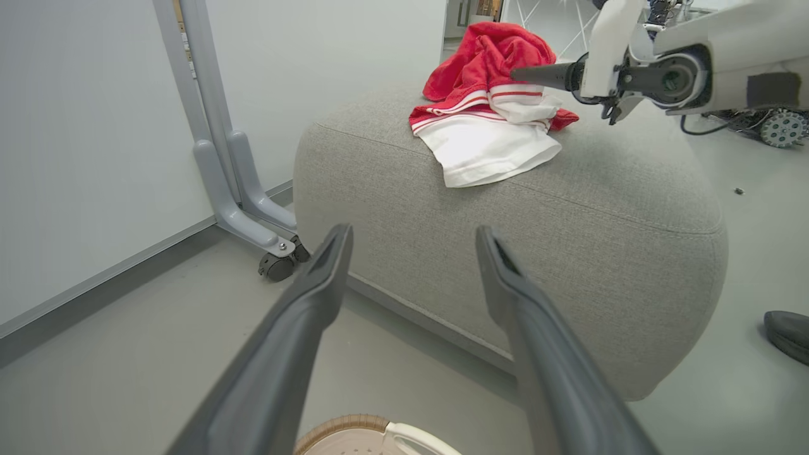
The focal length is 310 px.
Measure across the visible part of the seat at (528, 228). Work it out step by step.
True size ≈ 52.2 cm
Endpoints: (294, 169), (725, 278)
Size in the image = √((725 - 294)² + (278 - 169)²) = 445 px
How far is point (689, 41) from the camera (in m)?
0.225
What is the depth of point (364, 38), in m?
0.866
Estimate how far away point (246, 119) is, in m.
0.638
